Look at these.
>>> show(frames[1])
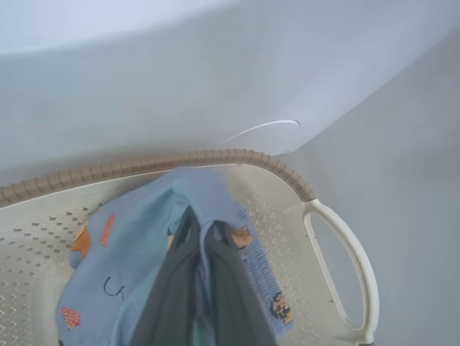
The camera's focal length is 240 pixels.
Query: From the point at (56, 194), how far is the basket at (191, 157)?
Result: 9.3 centimeters
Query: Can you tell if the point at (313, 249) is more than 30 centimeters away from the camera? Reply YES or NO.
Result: NO
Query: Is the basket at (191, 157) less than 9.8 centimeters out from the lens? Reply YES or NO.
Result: NO
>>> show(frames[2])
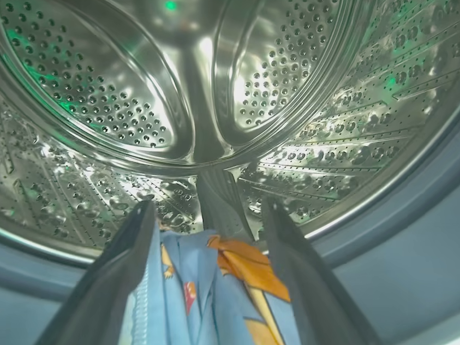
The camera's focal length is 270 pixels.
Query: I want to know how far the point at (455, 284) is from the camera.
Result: 13.7 centimeters
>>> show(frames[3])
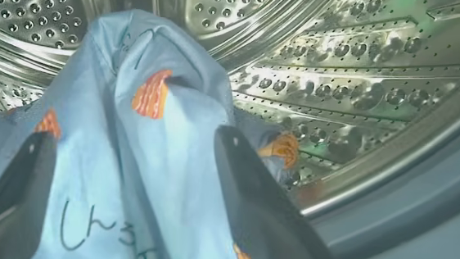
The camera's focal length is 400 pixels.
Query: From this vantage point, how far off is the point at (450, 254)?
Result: 17.6 centimeters
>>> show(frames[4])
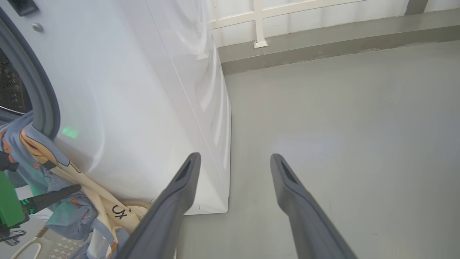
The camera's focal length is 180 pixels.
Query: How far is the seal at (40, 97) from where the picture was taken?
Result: 18.8 centimeters
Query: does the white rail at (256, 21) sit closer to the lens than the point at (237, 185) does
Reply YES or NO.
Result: NO
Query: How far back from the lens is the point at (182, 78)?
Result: 21.2 centimeters
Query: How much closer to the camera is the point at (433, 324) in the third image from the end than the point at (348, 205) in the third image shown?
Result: 8.0 centimeters
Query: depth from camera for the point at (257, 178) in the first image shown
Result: 21.2 centimeters
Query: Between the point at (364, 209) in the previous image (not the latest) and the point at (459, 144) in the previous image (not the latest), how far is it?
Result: 4.9 centimeters
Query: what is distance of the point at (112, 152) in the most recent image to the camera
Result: 22.9 centimeters
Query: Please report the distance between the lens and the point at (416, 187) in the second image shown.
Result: 16.7 centimeters
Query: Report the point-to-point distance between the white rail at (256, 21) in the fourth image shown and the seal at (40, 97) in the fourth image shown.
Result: 72.7 centimeters
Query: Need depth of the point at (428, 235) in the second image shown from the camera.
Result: 15.5 centimeters
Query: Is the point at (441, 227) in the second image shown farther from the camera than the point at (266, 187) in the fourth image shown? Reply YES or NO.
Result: NO
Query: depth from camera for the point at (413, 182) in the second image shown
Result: 17.0 centimeters
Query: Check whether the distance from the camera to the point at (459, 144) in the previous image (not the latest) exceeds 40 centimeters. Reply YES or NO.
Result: NO
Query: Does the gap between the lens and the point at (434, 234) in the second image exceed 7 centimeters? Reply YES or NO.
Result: YES
